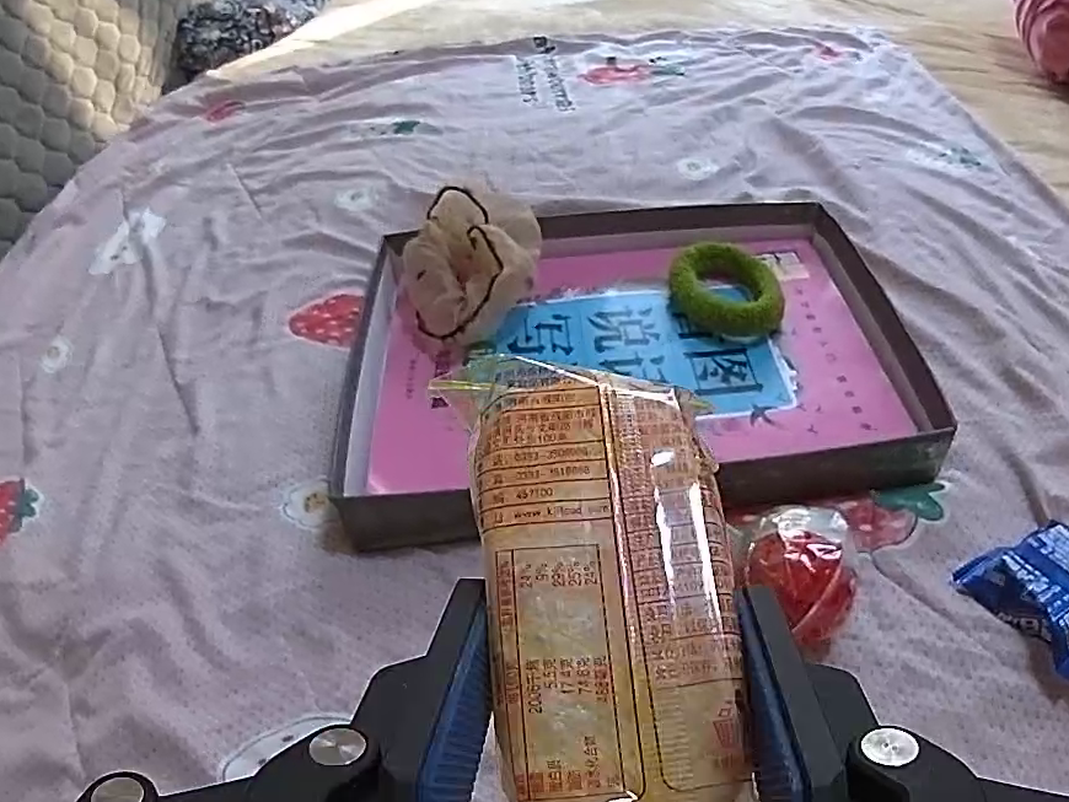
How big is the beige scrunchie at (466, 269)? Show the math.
Actual size ≈ 10.7 cm
Edge pixels: (423, 347), (510, 196)
Size in pixels = √((510 - 423)² + (347 - 196)²) = 174 px
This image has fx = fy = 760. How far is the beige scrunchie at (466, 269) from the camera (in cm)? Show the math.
Depth = focal length · actual size / size in pixels = 760 · 10.7 / 174 = 46.7 cm
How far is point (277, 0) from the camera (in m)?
1.08
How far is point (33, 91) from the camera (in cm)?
65.4
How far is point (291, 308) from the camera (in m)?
0.47
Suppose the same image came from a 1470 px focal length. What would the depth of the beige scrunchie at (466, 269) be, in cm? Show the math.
Depth = focal length · actual size / size in pixels = 1470 · 10.7 / 174 = 90.4 cm
